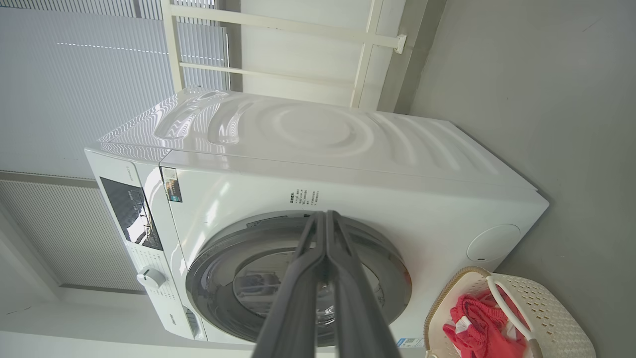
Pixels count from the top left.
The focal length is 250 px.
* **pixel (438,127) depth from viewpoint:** 66.9 cm.
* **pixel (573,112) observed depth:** 40.7 cm.
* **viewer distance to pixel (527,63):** 51.2 cm.
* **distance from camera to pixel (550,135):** 44.9 cm.
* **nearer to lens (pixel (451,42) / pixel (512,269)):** Pixel (512,269).
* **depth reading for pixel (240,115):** 58.8 cm.
